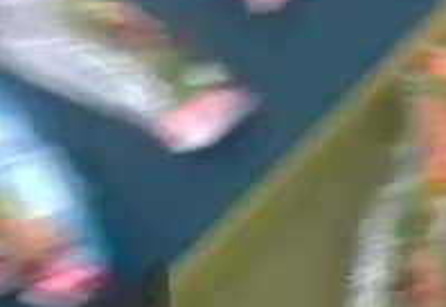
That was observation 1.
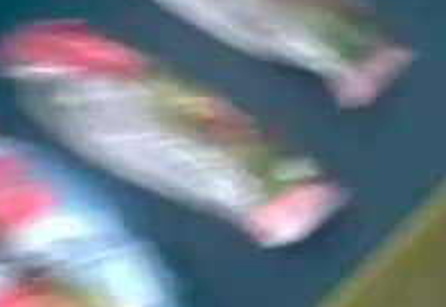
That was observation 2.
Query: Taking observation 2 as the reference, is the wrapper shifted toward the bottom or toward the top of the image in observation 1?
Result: Toward the top.
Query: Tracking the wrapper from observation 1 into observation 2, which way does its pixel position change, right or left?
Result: Right.
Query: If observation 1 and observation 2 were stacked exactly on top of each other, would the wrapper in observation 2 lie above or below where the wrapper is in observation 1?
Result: Below.
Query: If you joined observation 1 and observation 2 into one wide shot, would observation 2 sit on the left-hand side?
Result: Yes.
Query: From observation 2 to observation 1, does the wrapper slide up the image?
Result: Yes.
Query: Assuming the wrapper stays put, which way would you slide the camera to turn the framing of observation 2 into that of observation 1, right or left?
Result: Right.
